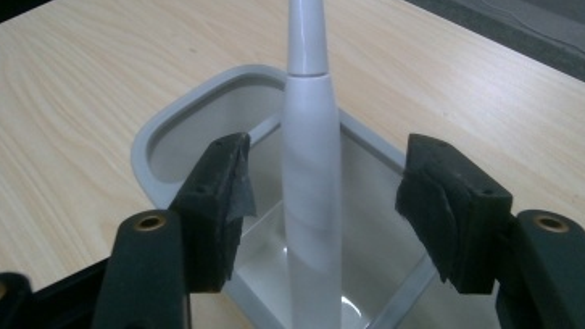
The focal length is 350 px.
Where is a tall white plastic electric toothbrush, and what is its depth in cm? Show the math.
Position in the image: (310, 123)
Edge pixels: (282, 135), (339, 135)
Span in pixels = 339 - 282 = 57 px
True span ≈ 2.1 cm
Depth = focal length · true span / span in pixels = 350 · 2.1 / 57 = 12.9 cm
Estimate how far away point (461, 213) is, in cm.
7.3
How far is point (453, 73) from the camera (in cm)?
31.2
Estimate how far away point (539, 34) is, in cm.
139.6
